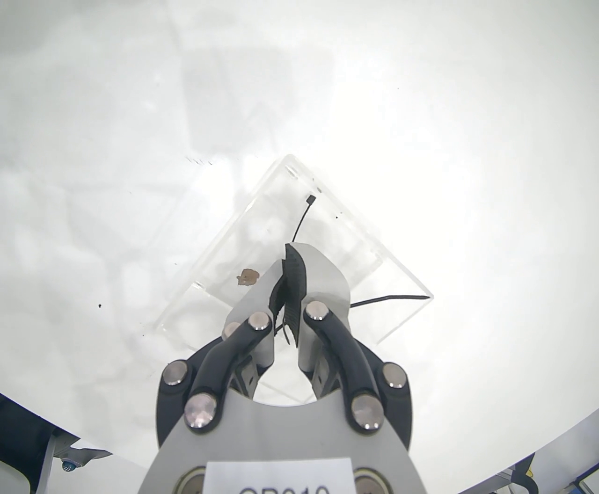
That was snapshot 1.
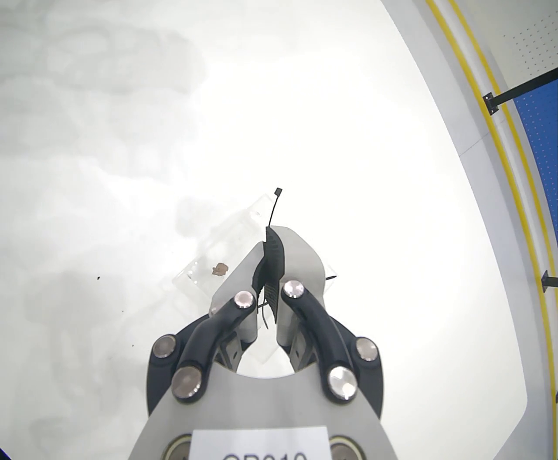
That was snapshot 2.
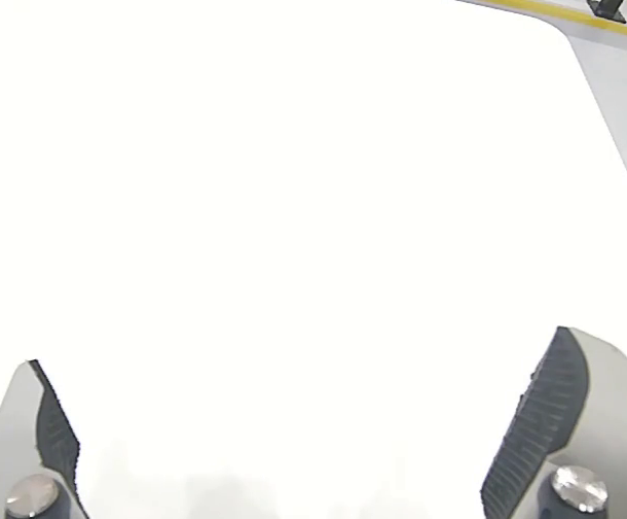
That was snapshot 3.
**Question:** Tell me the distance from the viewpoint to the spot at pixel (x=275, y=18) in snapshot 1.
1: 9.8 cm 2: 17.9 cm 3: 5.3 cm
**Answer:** 1

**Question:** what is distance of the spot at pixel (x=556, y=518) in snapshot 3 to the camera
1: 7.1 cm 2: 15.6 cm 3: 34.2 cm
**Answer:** 1

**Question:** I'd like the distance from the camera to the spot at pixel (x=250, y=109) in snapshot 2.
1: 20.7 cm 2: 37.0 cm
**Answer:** 1

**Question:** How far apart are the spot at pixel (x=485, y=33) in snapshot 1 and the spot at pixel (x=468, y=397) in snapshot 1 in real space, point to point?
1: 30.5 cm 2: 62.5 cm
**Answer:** 1

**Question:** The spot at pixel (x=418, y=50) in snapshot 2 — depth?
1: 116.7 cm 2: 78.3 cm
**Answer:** 1

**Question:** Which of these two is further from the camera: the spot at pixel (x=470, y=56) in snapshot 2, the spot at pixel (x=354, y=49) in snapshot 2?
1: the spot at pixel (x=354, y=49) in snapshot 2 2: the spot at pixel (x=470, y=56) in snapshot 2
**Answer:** 2

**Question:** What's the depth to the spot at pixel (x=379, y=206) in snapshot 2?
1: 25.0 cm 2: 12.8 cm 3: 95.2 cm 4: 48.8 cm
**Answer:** 1

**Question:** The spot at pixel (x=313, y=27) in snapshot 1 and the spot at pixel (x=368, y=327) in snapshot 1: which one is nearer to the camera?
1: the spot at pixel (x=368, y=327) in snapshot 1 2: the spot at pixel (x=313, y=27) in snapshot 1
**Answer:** 2

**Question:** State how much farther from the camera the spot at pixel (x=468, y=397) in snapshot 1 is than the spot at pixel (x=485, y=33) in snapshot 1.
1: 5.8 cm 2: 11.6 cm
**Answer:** 2

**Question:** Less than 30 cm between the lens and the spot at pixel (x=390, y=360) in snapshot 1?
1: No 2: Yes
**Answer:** 2

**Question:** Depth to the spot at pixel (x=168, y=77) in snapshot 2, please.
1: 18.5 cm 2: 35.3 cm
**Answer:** 1

